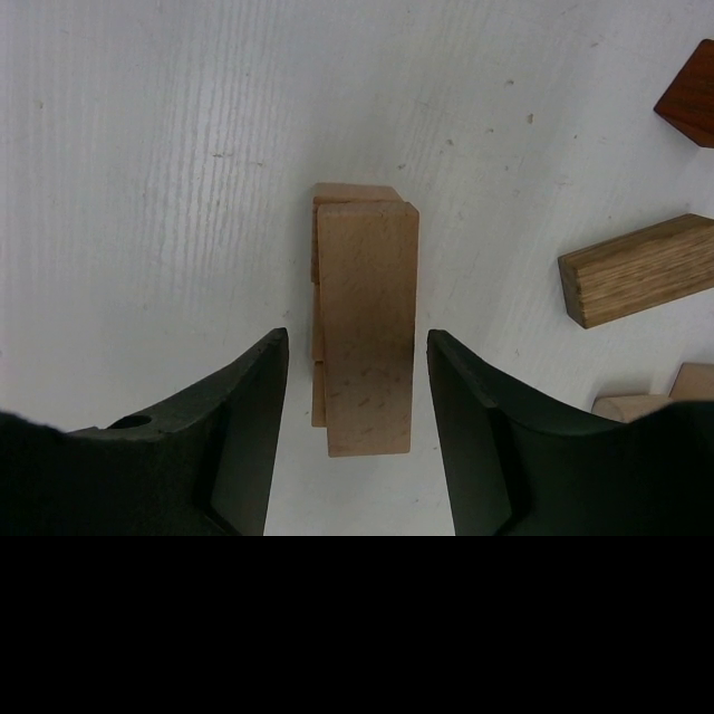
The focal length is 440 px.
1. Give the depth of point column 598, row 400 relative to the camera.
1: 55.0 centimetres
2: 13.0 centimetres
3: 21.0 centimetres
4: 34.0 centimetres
3
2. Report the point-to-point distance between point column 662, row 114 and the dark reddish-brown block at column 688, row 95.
1.0 centimetres
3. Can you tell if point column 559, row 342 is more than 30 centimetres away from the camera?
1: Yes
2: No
2
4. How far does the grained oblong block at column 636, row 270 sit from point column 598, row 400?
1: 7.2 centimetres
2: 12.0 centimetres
1
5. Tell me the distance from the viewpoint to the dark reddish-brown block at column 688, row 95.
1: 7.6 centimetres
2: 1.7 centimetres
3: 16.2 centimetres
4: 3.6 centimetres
3
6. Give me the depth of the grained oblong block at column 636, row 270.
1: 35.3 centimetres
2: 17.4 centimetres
2
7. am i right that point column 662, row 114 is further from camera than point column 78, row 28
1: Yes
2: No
1
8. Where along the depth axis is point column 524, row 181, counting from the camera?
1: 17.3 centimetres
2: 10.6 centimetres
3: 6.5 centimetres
1
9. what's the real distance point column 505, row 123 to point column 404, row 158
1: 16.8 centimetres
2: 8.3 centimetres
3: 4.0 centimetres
3
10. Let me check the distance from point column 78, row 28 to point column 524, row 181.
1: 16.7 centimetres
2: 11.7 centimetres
1
